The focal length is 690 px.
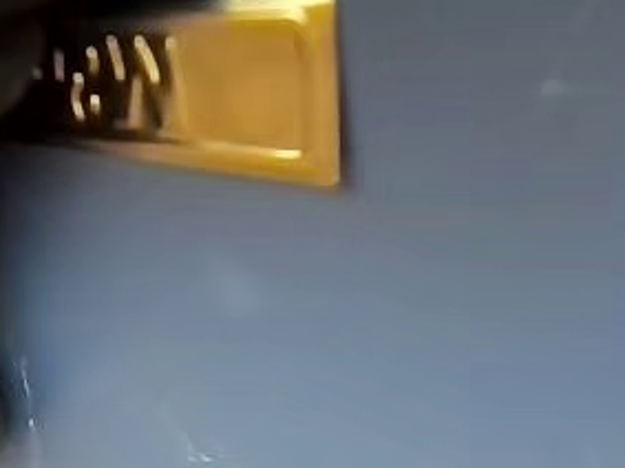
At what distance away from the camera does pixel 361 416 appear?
9.3 cm

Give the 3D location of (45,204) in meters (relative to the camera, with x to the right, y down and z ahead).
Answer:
(-0.035, -0.004, 0.087)

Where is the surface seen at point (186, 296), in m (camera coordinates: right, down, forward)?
(-0.016, 0.008, 0.091)

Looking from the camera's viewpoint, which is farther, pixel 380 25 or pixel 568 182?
pixel 568 182

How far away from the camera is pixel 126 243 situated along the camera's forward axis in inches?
3.48

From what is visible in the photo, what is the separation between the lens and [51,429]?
0.099 m

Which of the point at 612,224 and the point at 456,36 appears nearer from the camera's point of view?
the point at 456,36

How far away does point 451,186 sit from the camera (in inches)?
3.48

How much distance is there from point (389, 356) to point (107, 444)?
0.042 meters

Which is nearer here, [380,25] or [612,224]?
[380,25]

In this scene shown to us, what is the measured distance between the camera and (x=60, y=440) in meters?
0.100

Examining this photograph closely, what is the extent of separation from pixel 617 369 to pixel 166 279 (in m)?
0.056

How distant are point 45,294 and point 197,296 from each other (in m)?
0.022

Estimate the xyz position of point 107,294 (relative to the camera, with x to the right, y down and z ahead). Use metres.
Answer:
(-0.028, 0.008, 0.091)

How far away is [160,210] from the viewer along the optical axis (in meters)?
0.086

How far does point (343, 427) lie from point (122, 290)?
0.034m

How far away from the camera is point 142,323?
3.63 inches

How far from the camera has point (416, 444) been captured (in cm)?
9.3

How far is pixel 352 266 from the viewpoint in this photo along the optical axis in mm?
89
